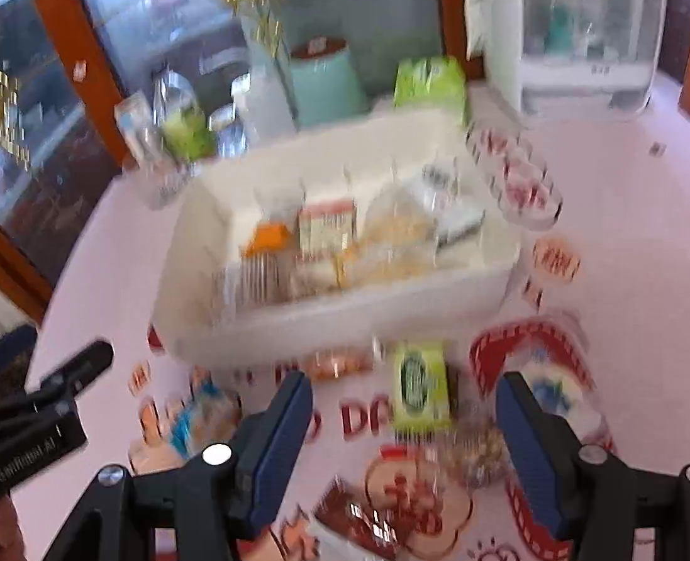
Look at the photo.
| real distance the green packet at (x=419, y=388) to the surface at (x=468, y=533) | 0.12 metres. |
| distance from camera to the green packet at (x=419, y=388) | 0.26 metres. |
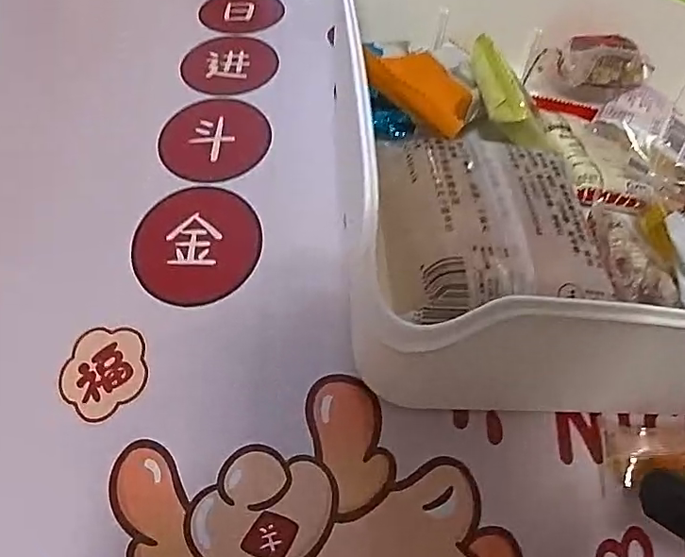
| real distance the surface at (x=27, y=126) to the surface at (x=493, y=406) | 0.27 metres. |
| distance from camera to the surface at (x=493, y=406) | 0.20 metres. |
